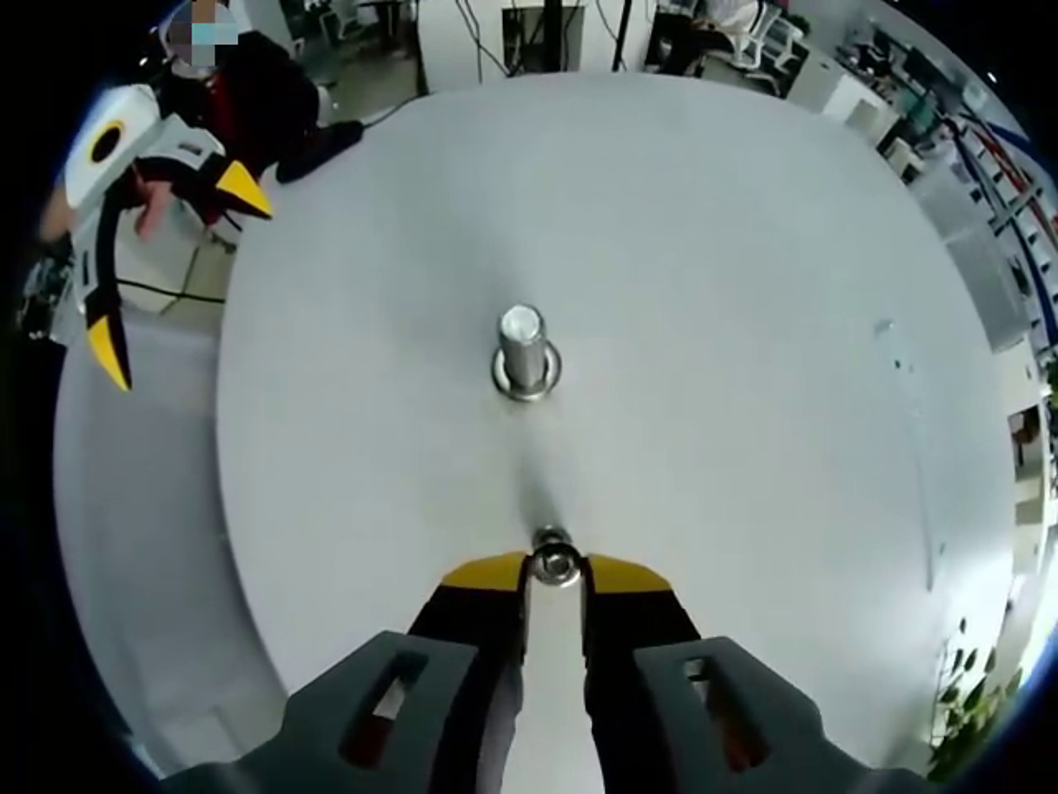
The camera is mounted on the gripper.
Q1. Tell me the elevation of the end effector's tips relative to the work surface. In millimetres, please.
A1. 52

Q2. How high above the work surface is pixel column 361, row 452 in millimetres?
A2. 0

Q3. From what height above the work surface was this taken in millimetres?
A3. 188

